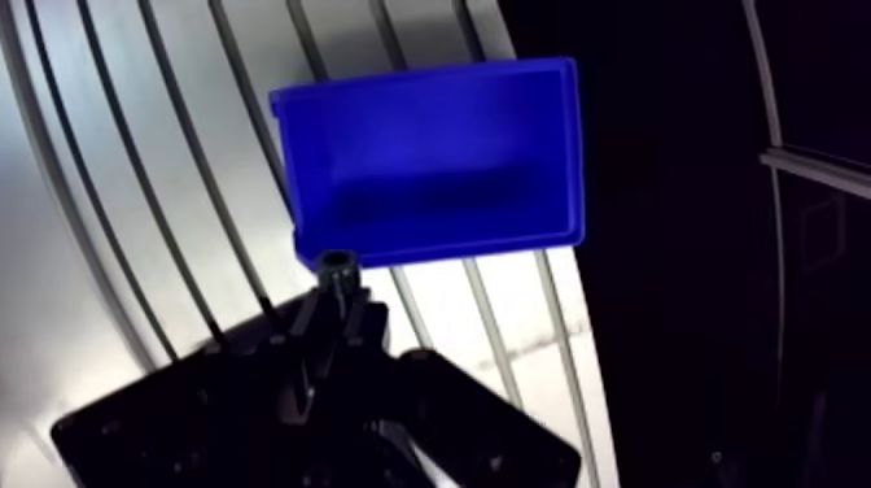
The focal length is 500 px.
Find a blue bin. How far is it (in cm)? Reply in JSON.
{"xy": [433, 156], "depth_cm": 32.2}
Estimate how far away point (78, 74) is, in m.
0.282
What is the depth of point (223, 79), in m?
0.296
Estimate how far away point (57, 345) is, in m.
0.343
